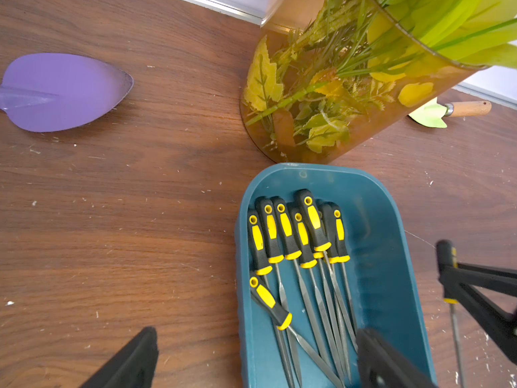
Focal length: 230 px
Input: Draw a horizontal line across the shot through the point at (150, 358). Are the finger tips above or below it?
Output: above
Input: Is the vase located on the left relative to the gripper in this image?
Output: no
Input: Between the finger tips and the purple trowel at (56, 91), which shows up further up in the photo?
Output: the purple trowel at (56, 91)
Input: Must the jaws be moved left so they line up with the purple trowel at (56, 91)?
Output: yes
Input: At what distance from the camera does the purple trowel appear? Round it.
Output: 8 inches
